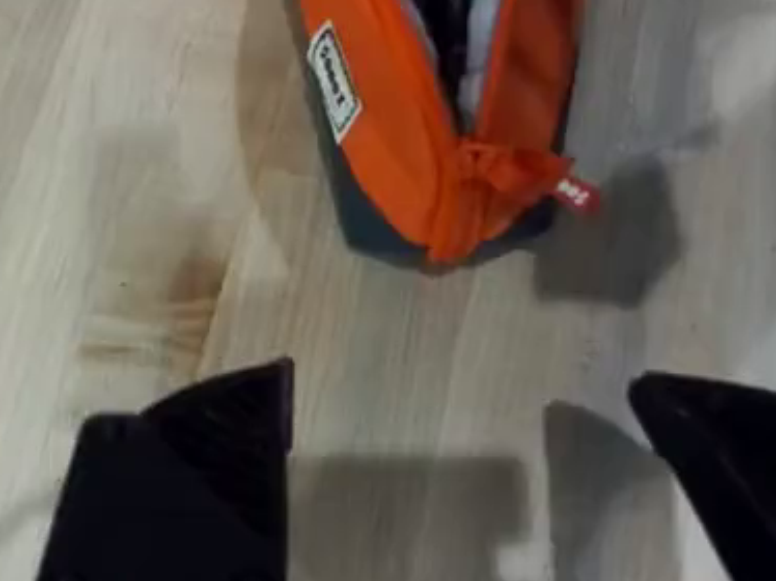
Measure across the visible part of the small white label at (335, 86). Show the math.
Real size ≈ 3.6 cm
Edges: (317, 32), (350, 128)
Apparent size = √((350 − 317)² + (128 − 32)²) = 102 px
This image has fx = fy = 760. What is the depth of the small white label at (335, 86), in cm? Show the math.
Distance = focal length × real size / apparent size = 760 × 3.6 / 102 = 26.8 cm
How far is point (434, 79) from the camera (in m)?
0.21
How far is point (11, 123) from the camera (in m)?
0.31
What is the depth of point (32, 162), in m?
0.30
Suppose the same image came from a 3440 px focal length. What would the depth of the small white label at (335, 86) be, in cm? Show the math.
Distance = focal length × real size / apparent size = 3440 × 3.6 / 102 = 121.4 cm
